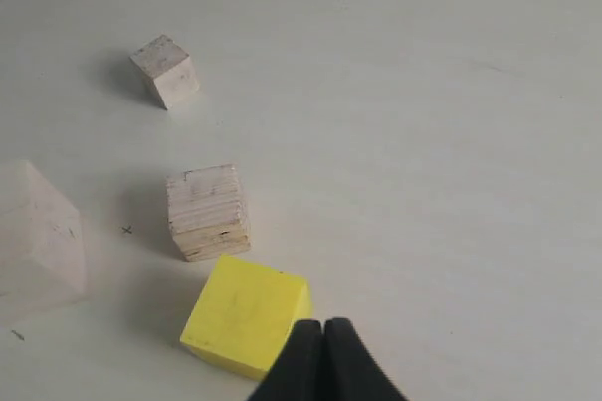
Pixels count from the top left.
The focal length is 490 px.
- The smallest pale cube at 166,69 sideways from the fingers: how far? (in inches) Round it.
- 5 in left
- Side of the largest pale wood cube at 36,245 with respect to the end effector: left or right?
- Left
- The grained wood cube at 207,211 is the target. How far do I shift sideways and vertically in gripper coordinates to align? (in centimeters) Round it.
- 8 cm left, 4 cm down
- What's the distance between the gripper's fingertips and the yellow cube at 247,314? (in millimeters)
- Roughly 182 mm
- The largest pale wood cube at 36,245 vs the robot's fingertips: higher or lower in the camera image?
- Higher
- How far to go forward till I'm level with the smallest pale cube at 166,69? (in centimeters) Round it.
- Roughly 34 cm
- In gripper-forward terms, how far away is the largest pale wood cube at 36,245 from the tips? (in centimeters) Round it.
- Roughly 19 cm
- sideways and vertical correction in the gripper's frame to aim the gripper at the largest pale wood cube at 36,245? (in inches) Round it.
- 7 in left, 2 in down
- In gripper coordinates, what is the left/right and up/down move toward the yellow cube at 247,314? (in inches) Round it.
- 2 in left, 3 in down
